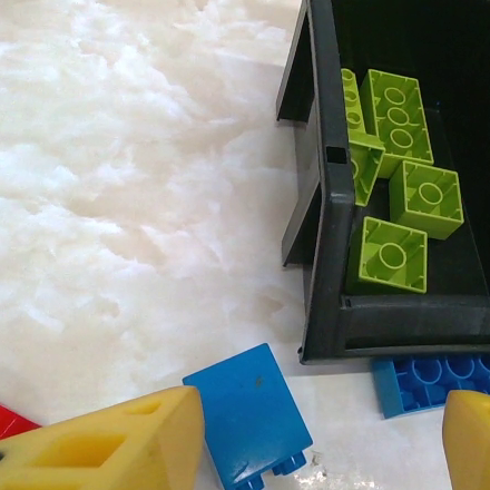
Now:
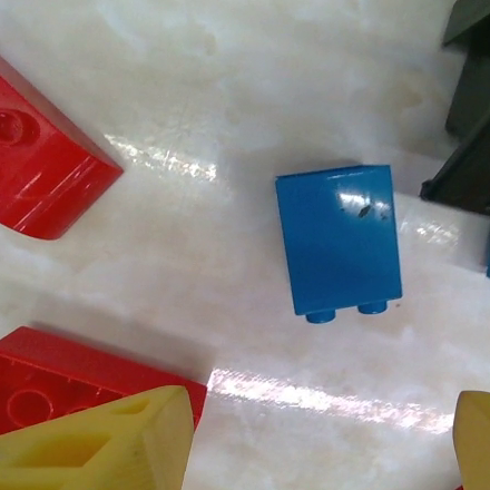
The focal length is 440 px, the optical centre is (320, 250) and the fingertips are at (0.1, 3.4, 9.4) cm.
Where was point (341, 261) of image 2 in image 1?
[252, 427]
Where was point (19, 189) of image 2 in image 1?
out of view
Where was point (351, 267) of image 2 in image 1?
[262, 430]
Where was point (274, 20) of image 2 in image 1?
[160, 282]
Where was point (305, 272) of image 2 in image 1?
[225, 447]
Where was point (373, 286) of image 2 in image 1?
[285, 442]
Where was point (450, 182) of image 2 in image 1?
[311, 337]
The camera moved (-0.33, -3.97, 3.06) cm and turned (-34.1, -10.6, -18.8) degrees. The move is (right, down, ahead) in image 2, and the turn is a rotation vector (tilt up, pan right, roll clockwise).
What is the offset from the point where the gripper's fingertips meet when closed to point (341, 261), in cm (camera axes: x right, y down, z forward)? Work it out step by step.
In image 1: (252, 427)
Lens distortion: small
Without the rotation = (252, 427) rotated by (34.1, 10.6, 18.8) degrees = (328, 142)
Parallax in y = 142 - 261 = -119 px
Pixels from centre = 142 - 250 = -108 px
Depth = (focal length · move down - pixels from centre · move ahead) / parallax = (440 · (-3.97) - (-108) · 3.06) / (-119) = (-1746.8 - (-330.48)) / (-119) = -1416.32 / (-119) = 11.9 cm
Right of the camera = (x - centre x) · depth / focal length = (341 - 320) · 11.9 / 440 = 0.6 cm
Down from the camera = (y - centre y) · depth / focal length = (261 - 250) · 11.9 / 440 = 0.3 cm
Offset = (right, down, depth) - fingertips = (0.6, 0.3, 11.9) - (0.1, 3.4, 9.4) = (0.5, -3.1, 2.5) cm
Would closing now pinch that exact spot? no
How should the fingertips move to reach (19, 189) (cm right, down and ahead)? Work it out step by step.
In image 1: out of view, so can't triangulate
Estimated depth ≈ 12.1 cm
Right of the camera = (x - centre x) · depth / focal length = (19 - 320) · 12.1 / 440 = -8.3 cm
Down from the camera = (y - centre y) · depth / focal length = (189 - 250) · 12.1 / 440 = -1.7 cm
Offset = (right, down, depth) - fingertips = (-8.3, -1.7, 12.1) - (0.1, 3.4, 9.4) = (-8.4, -5.1, 2.7) cm
Would closing now pinch that exact spot? no
